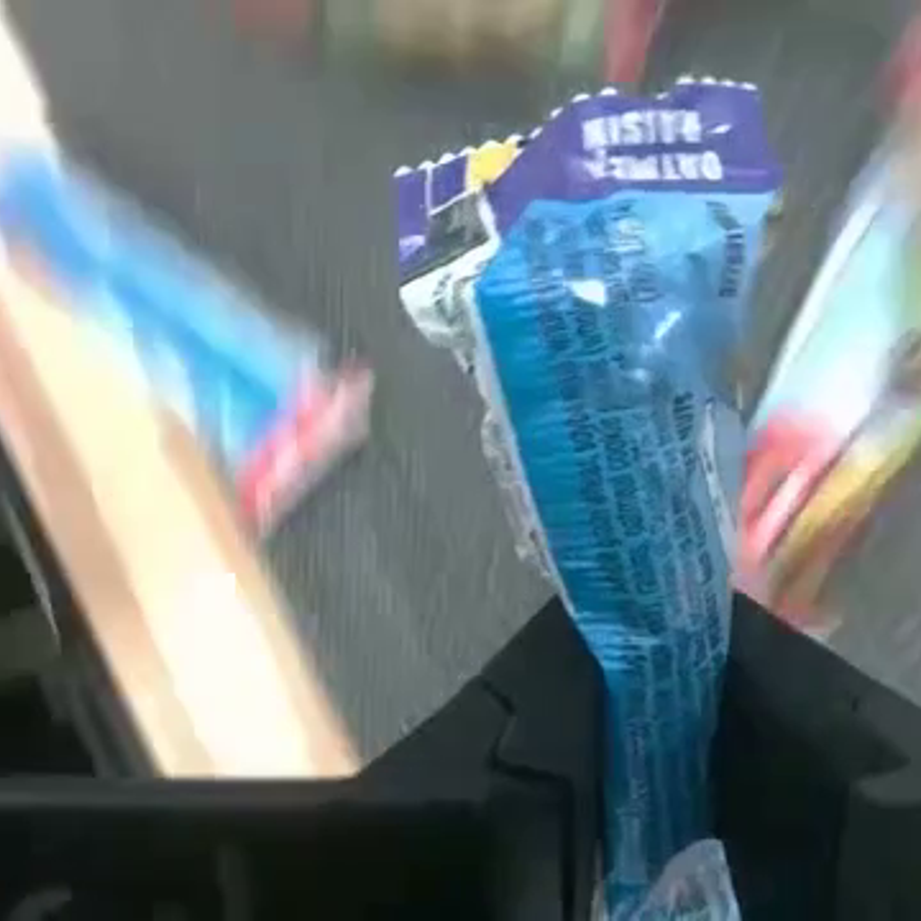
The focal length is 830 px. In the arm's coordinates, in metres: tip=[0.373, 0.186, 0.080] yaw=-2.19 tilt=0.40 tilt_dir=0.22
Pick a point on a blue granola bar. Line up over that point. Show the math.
Blue granola bar: at (615, 408)
Going straight down, the gripper lands at: (730, 507)
Offset right in the picture ~ 0.004 m
Offset up in the picture ~ 0.027 m
Picture right, in the arm's axes = (cos(yaw), sin(yaw)) = (cos(-2.19), sin(-2.19)) = (-0.580, -0.814)
Picture up, in the arm's axes = (-sin(yaw), cos(yaw)) = (0.814, -0.580)
Move = offset right * picture right + offset up * picture up = 0.004 * (-0.580, -0.814) + 0.027 * (0.814, -0.580) = (0.020, -0.019) m
New position = tip + move = (0.373, 0.186) + (0.020, -0.019) = (0.393, 0.167) m
Length of the move = sqrt(0.020**2 + (-0.019)**2) = 0.028 m
Already lined up (within 0.02 m)? 0.028 >= 0.02, so no
